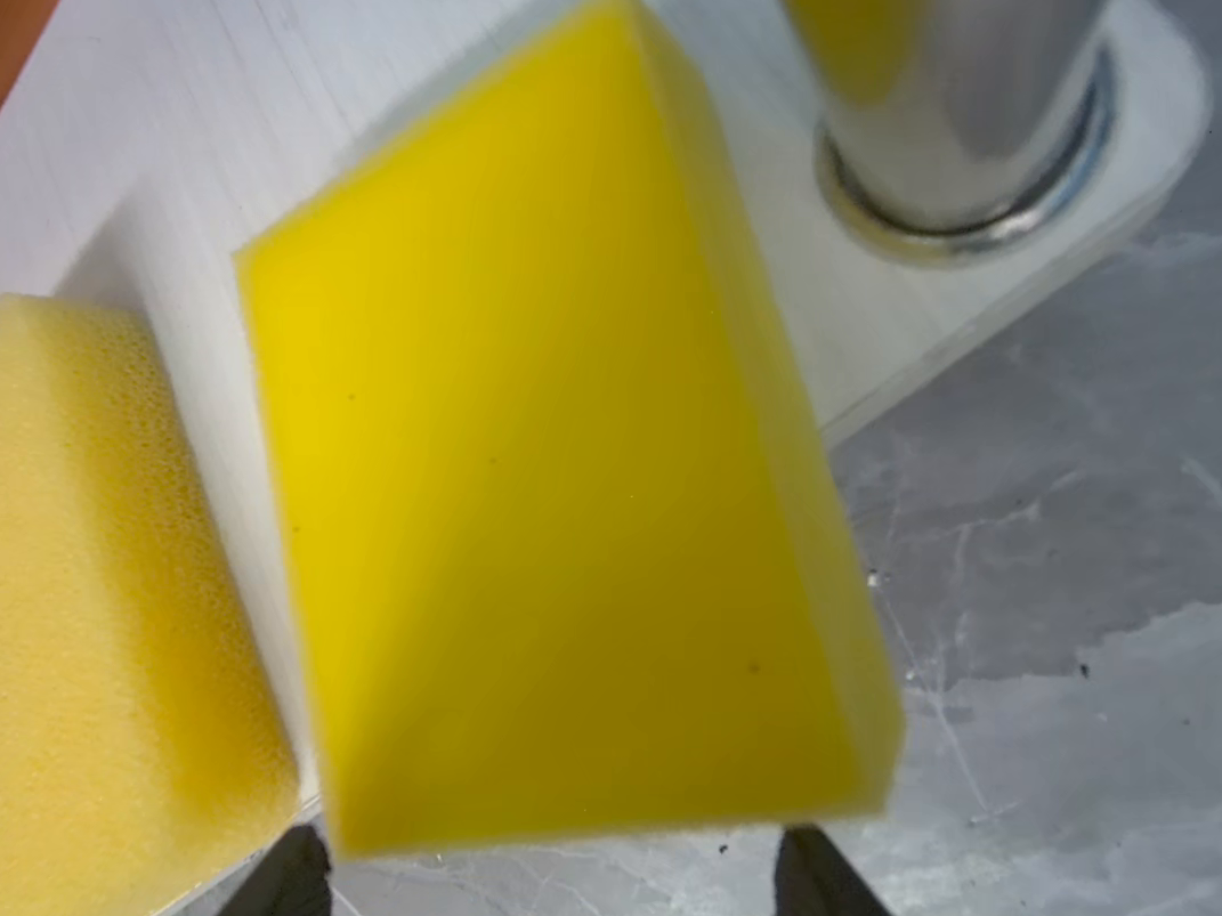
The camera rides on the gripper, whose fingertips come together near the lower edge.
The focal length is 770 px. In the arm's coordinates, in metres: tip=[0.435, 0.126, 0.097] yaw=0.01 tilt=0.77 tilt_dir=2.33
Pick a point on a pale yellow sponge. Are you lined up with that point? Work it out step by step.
Pale yellow sponge: at (114, 758)
Spot straight below the gripper: (754, 701)
Gap right in the image ~ -0.079 m
Gap up in the image ~ 0.001 m
Image right, in the arm's axes = (cos(yaw), sin(yaw)) = (cos(0.01), sin(0.01)) = (1.000, 0.010)
Image up, in the arm's axes = (-sin(yaw), cos(yaw)) = (-0.010, 1.000)
Move = gap right * image right + gap up * image up = -0.079 * (1.000, 0.010) + 0.001 * (-0.010, 1.000) = (-0.079, 0.000) m
Goal = tip + move = (0.435, 0.126) + (-0.079, 0.000) = (0.356, 0.126) m
Distance to move = sqrt((-0.079)**2 + 0.000**2) = 0.079 m
Lined up (within 0.02 m)? 0.079 >= 0.02, so no
